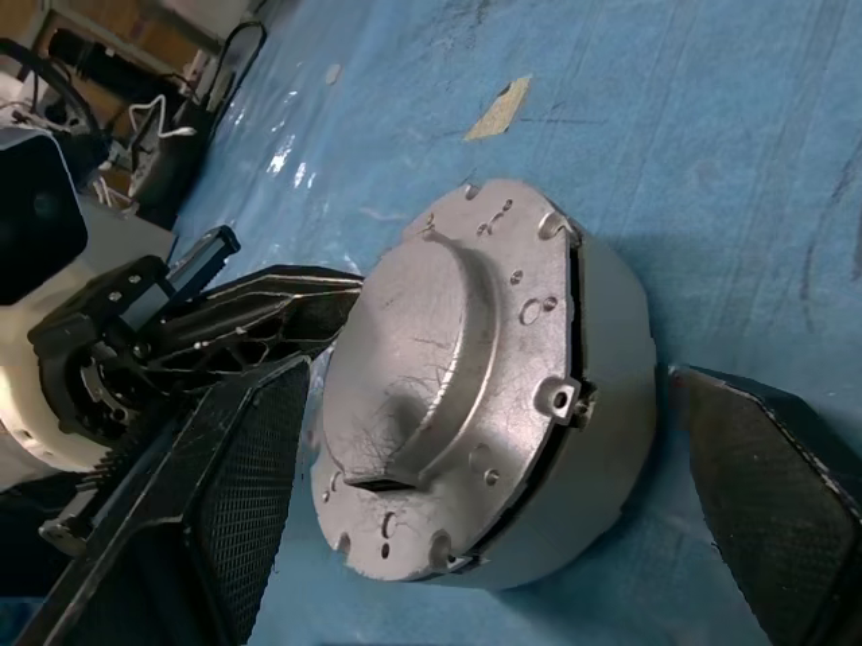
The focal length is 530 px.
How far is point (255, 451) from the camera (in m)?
0.074
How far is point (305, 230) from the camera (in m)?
0.325
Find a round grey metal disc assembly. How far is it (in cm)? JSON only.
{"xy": [486, 423], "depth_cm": 9.5}
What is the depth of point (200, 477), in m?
0.062
